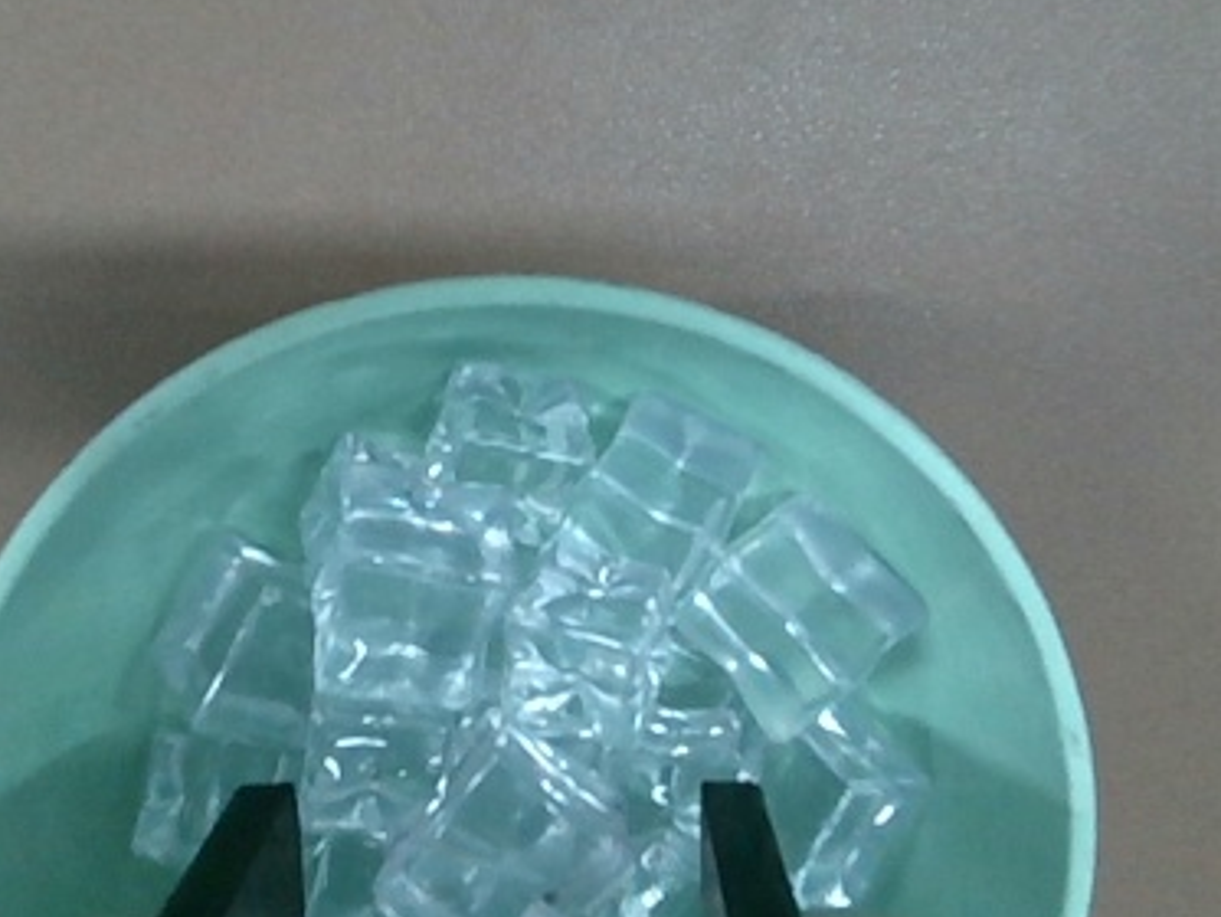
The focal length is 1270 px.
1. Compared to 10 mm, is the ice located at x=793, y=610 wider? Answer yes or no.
yes
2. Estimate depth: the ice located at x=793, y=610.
roughly 0.170 m
